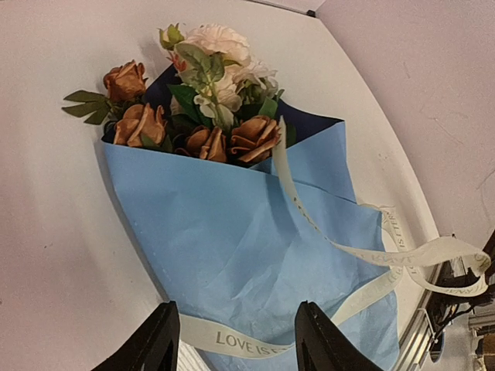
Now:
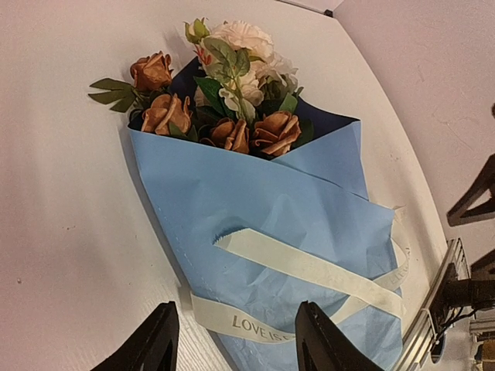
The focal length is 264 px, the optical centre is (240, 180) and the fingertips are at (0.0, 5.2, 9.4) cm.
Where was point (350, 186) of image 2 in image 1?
[336, 189]
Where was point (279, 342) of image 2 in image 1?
[267, 357]
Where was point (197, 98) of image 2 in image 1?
[173, 106]
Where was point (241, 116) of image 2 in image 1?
[218, 123]
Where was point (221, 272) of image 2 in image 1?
[202, 286]
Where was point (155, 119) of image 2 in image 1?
[126, 131]
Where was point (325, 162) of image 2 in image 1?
[307, 166]
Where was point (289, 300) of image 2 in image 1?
[276, 312]
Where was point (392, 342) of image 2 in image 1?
[388, 347]
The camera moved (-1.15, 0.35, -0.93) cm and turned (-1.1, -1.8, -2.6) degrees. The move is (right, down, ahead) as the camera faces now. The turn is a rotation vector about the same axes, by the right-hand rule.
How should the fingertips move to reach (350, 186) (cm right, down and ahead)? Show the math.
In image 1: (336, 189)
Lens distortion: small
Corrected for the turn = (336, 189) rotated by (1.1, 1.8, 2.6) degrees = (345, 189)
Parallax in x = 345 - 350 = -5 px, too small to triangulate
Depth ≈ 28.0 cm
Right of the camera ≈ 12.4 cm
Down from the camera ≈ 0.7 cm
Offset = (right, down, depth) - fingertips = (12.4, 0.7, 28.0) - (0.0, 5.2, 9.4) = (12.4, -4.5, 18.6) cm
Between the fingers? no
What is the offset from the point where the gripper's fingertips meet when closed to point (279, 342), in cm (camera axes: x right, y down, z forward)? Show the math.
In image 1: (267, 357)
Lens distortion: too large to triangulate
Depth ≈ 19.9 cm
Right of the camera ≈ 3.4 cm
Down from the camera ≈ 14.2 cm
Offset = (right, down, depth) - fingertips = (3.4, 14.2, 19.9) - (0.0, 5.2, 9.4) = (3.4, 9.0, 10.5) cm
Between the fingers? no
